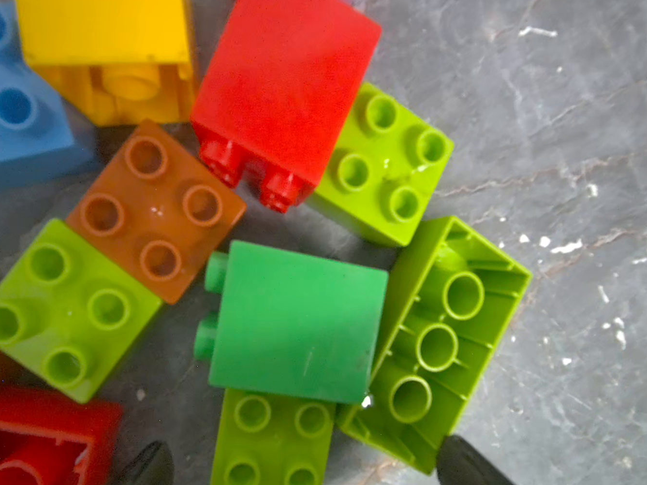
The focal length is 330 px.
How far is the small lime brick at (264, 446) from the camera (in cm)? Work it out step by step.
Actual span ≈ 3.0 cm
Edge pixels: (217, 440), (328, 455)
Span in pixels = √((328 - 217)² + (455 - 440)²) = 112 px
Distance from the camera = focal length · actual span / span in pixels = 330 · 3.0 / 112 = 8.8 cm
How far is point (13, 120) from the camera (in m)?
0.076
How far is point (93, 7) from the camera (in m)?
0.068
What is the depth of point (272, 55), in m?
0.074
